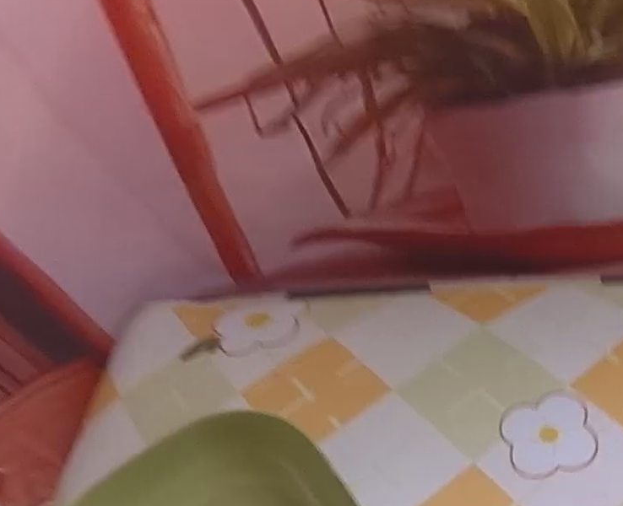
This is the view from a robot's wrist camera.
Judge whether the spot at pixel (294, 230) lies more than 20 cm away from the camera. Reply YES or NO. YES.
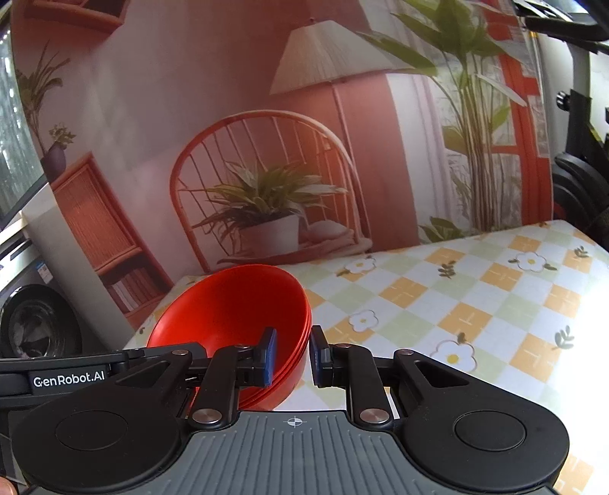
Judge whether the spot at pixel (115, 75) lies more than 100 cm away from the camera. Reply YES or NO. NO.
